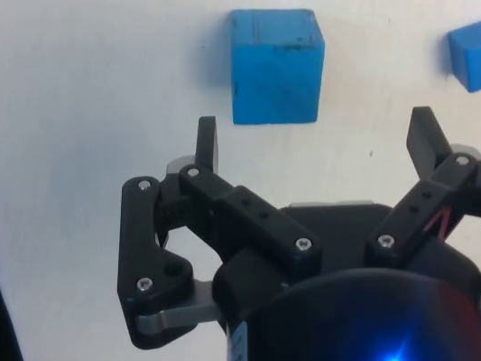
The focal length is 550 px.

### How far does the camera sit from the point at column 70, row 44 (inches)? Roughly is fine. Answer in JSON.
{"estimate_in": 14}

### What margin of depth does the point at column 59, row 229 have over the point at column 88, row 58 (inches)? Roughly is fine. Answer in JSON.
{"estimate_in": 3}

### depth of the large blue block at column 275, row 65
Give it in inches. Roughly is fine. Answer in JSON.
{"estimate_in": 12}

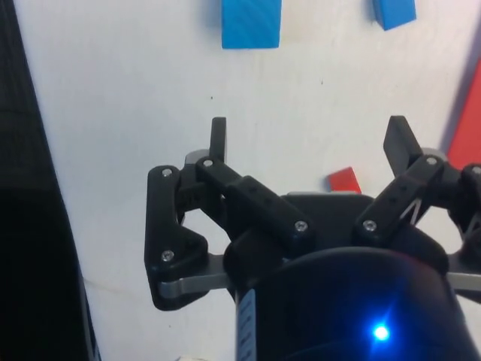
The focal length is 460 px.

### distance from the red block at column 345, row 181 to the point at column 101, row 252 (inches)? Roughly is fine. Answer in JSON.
{"estimate_in": 13}

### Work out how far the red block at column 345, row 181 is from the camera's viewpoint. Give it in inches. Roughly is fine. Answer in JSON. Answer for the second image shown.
{"estimate_in": 21}

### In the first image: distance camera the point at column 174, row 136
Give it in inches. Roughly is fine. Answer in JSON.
{"estimate_in": 15}

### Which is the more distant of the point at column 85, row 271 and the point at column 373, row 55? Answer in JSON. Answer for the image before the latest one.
{"estimate": "point at column 85, row 271"}

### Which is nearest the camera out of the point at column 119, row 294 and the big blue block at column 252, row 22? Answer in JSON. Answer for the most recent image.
{"estimate": "big blue block at column 252, row 22"}

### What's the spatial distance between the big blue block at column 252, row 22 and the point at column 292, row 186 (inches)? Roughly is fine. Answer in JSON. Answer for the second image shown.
{"estimate_in": 9}

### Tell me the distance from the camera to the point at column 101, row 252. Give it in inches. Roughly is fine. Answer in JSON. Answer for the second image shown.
{"estimate_in": 25}

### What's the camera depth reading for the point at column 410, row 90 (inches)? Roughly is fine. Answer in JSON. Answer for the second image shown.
{"estimate_in": 19}

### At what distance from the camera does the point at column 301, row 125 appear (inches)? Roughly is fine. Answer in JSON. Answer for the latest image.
{"estimate_in": 20}

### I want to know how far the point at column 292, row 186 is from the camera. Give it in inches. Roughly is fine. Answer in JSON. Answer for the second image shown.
{"estimate_in": 22}

